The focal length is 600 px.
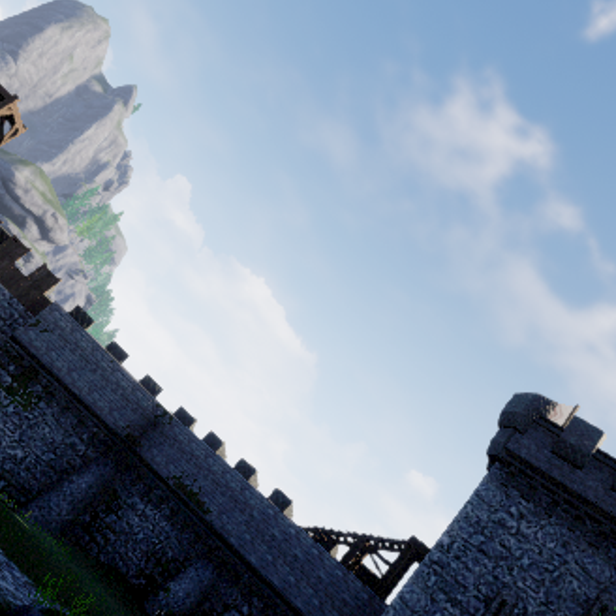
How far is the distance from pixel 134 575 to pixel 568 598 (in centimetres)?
1957

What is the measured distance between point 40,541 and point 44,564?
2490 mm

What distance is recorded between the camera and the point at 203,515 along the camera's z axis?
97.0ft

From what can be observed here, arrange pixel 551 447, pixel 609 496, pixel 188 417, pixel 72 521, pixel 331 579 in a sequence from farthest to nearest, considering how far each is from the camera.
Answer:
1. pixel 188 417
2. pixel 72 521
3. pixel 331 579
4. pixel 551 447
5. pixel 609 496

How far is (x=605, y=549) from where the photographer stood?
21.0 metres

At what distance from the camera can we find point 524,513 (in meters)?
22.6

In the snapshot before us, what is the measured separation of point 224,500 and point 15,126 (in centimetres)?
2361

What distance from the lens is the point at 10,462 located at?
3202cm

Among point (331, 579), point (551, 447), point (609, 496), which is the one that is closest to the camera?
point (609, 496)

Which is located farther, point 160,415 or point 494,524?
point 160,415

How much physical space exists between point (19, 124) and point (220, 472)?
874 inches

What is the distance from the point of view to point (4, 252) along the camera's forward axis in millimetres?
33224

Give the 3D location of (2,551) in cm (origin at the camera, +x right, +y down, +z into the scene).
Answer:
(-836, 690, 1799)

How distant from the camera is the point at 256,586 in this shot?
88.5ft

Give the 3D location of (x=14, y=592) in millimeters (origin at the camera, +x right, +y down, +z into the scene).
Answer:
(-6894, 6899, 15346)

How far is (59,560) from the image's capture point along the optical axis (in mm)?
22087

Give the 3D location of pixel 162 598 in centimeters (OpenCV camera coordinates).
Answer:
(-604, 1265, 2677)

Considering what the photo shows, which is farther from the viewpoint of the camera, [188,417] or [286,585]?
[188,417]

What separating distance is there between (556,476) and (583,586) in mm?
4079

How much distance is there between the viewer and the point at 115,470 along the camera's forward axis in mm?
33075

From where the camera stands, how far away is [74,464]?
32.8 metres

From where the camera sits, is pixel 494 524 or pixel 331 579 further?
pixel 331 579

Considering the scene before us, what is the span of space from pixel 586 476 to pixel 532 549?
11.8ft
